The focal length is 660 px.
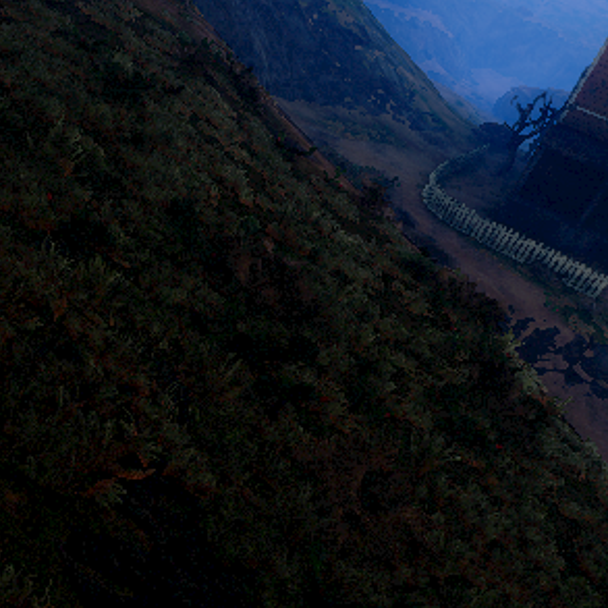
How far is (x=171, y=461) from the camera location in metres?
3.70

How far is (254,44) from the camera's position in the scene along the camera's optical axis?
128 feet

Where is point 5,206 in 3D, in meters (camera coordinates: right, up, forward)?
(-2.36, 0.77, 5.09)

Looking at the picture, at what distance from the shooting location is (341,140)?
3752 cm

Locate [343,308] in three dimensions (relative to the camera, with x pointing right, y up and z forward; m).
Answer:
(0.45, -0.09, 8.62)

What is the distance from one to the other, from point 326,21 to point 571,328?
29.0m

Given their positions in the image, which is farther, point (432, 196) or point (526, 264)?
point (432, 196)

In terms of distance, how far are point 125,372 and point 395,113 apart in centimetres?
4408

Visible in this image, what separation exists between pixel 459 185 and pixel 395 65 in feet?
55.6

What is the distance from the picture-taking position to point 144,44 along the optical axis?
13.5m

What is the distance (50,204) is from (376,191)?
8.85 meters

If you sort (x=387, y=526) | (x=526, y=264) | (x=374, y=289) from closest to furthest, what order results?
(x=387, y=526) < (x=374, y=289) < (x=526, y=264)

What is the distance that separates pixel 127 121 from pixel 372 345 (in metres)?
4.40

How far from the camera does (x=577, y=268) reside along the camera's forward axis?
3097 centimetres

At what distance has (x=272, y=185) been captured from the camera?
10958 millimetres

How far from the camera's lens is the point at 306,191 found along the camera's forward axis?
12.3 meters

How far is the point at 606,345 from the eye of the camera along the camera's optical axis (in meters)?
25.9

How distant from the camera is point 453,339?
9636 millimetres

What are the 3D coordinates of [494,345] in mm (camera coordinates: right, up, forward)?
(2736, -674, 10390)

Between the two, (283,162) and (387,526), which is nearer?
(387,526)

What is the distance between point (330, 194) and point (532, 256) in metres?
18.5

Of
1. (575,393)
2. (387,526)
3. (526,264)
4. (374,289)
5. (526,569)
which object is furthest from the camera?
(526,264)

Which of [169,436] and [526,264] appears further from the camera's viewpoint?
[526,264]
